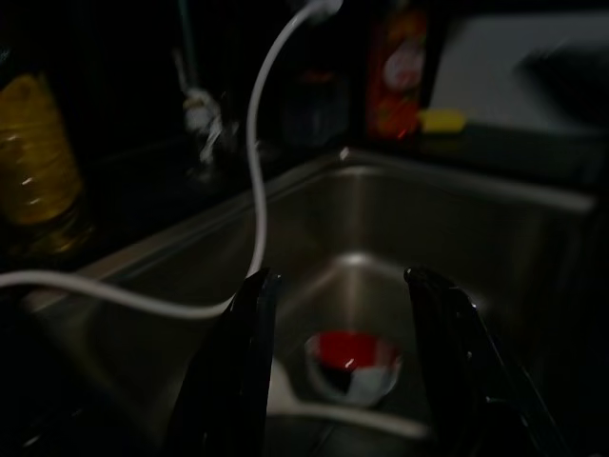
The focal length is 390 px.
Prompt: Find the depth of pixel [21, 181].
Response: ~0.348 meters.

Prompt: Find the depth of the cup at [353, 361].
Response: ~0.478 meters.

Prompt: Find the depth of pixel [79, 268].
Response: ~0.369 meters.

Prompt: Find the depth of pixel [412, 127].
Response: ~0.660 meters.

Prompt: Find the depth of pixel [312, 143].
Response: ~0.646 meters.

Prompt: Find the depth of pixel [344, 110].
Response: ~0.678 meters.

